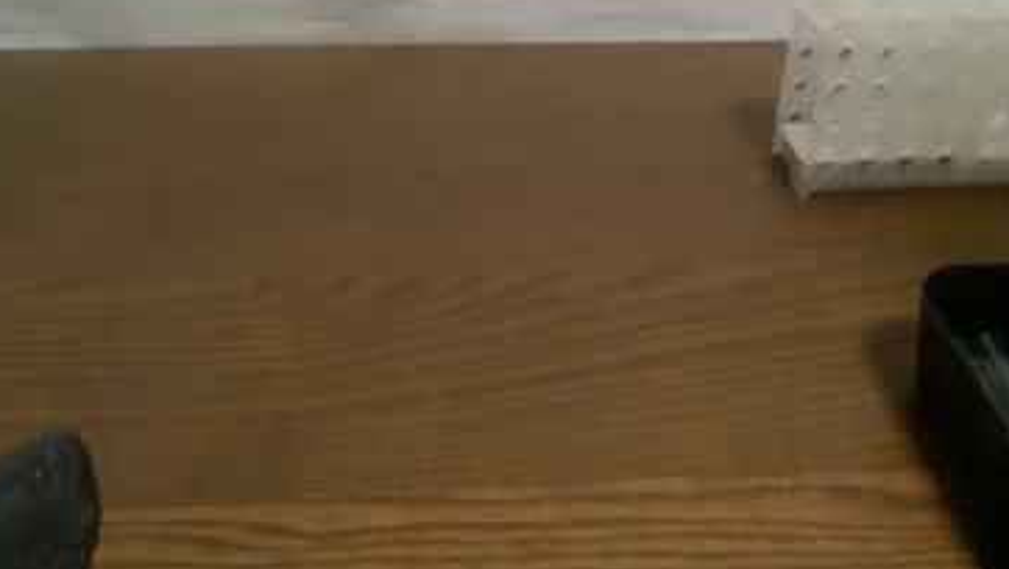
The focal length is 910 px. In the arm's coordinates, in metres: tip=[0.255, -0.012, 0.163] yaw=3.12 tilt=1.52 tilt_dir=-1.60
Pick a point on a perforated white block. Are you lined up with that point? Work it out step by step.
Perforated white block: pixel (949, 93)
Going straight down, the gripper lands: below the image
Gap right in the image ≈ 0.203 m
Gap up in the image ≈ 0.349 m
Image right, in the arm's axes = (cos(yaw), sin(yaw)) = (cos(3.12), sin(3.12)) = (-1.000, 0.022)
Image up, in the arm's axes = (-sin(yaw), cos(yaw)) = (-0.022, -1.000)
Move = gap right × image right + gap up × image up = 0.203 × (-1.000, 0.022) + 0.349 × (-0.022, -1.000) = (-0.211, -0.345) m
Goal = tip + move = (0.255, -0.012) + (-0.211, -0.345) = (0.044, -0.357) m
Length of the move = √((-0.211)² + (-0.345)²) = 0.404 m
Lined up (within 0.02 m)? 0.404 ≥ 0.02, so no
